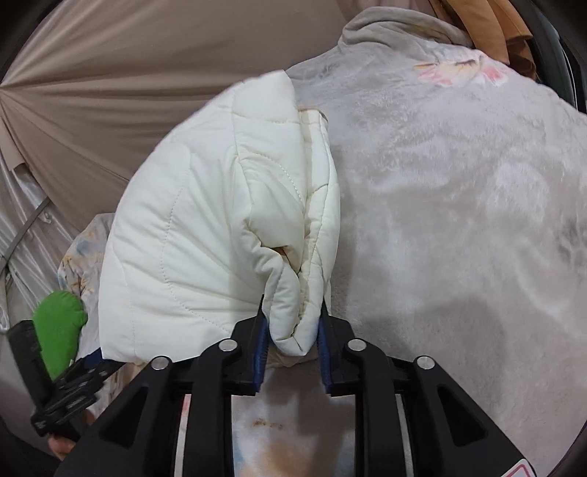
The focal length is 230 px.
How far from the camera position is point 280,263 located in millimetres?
97

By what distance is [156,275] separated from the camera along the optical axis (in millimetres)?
128

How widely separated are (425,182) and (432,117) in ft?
0.374

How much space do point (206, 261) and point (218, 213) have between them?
0.096 feet

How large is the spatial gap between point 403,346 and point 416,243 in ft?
0.212

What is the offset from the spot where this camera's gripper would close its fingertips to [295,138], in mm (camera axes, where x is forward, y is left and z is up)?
(4, 1, 104)

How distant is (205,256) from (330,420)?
12.1 centimetres

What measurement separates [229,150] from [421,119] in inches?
8.33

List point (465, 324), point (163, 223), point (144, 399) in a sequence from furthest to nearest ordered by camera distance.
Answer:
point (163, 223) → point (465, 324) → point (144, 399)

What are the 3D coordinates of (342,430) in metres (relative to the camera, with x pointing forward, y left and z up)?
(0.090, -0.026, -0.102)

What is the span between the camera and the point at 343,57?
0.396 m

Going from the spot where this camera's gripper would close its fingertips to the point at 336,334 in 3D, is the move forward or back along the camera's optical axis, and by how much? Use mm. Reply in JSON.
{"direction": "back", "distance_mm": 45}

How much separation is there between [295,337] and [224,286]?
0.177 feet

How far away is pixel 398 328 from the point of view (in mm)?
105

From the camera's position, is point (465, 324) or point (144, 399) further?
point (465, 324)

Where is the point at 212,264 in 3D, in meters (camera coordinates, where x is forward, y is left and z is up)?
(0.126, 0.049, -0.012)

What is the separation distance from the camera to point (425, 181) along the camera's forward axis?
151 mm

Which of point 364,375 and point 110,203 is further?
point 110,203

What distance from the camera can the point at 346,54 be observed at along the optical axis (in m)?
0.396

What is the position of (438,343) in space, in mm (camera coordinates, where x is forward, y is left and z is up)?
(87, -71, -50)

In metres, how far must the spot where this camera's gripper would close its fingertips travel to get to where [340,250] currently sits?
0.052

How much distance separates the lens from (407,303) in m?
0.110

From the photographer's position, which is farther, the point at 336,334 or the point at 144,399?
the point at 336,334

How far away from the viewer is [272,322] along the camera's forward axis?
9.2cm

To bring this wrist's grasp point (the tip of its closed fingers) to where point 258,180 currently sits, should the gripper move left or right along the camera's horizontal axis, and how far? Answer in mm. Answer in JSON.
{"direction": "left", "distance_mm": 20}

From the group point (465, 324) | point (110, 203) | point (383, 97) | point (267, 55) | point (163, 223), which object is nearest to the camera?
point (465, 324)

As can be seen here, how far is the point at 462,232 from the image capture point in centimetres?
11.3
